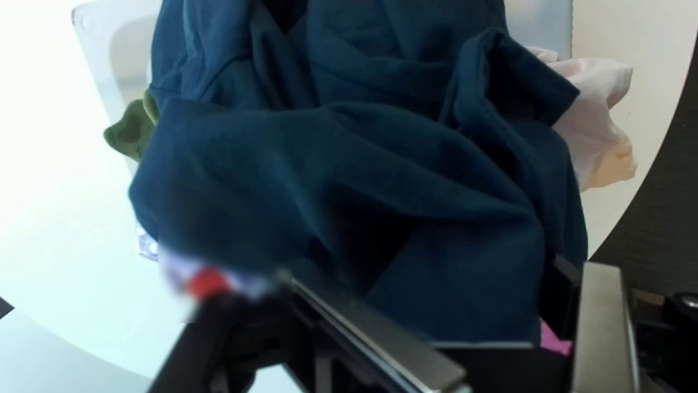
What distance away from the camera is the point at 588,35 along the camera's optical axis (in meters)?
0.41

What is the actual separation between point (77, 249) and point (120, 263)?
6.3 cm

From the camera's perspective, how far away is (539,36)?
0.921 ft

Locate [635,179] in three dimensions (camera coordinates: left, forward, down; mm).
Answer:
(-337, 475, -22)

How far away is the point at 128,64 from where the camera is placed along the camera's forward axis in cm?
30.9

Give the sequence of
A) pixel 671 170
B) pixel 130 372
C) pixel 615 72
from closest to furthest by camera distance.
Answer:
pixel 615 72 < pixel 130 372 < pixel 671 170

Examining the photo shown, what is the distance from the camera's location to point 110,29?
29.7 cm

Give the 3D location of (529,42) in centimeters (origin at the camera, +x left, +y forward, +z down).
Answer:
(-12.6, 28.4, -11.1)

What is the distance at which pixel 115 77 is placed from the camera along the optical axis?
31.3 centimetres

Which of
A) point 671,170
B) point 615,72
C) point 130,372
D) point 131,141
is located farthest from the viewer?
point 671,170

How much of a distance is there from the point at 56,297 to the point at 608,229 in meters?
0.78

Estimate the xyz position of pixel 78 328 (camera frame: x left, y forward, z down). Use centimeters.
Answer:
(41.9, 61.7, 20.0)

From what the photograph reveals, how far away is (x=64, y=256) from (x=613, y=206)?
0.74 meters

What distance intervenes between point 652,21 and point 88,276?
2.516ft

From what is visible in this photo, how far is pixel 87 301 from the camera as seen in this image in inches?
23.38

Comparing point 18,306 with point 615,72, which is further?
point 18,306

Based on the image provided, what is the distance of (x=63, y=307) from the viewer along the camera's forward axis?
605mm

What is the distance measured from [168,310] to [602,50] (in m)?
0.64

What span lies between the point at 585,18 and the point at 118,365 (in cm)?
80.1

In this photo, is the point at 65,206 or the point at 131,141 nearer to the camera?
the point at 131,141

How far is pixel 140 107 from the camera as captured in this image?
0.981 ft

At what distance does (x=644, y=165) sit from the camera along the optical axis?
0.47 m

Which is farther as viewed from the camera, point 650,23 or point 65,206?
point 65,206
